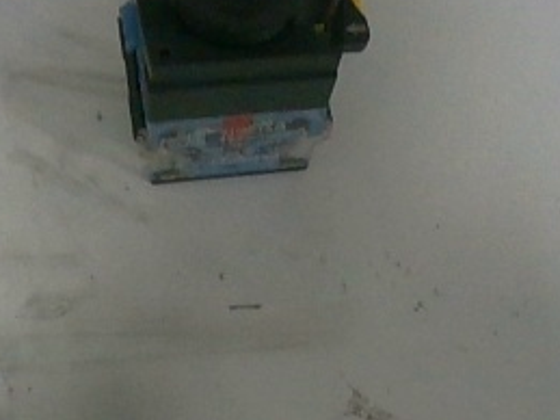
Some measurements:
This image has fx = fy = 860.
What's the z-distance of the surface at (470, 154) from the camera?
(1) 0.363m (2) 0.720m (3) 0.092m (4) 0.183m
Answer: 4
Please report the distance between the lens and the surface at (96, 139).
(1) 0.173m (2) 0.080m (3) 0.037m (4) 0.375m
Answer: 1
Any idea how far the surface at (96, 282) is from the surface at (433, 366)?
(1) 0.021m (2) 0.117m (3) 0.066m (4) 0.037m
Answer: 3
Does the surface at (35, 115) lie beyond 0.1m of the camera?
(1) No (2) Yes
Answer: 2
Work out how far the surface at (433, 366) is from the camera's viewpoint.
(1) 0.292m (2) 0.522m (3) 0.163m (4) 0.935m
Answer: 3
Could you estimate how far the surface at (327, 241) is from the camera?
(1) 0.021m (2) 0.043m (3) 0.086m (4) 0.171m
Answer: 4
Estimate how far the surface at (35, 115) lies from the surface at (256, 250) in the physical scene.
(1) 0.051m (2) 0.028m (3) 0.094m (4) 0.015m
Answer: 1
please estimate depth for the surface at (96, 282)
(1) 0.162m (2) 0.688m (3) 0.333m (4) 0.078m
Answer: 1
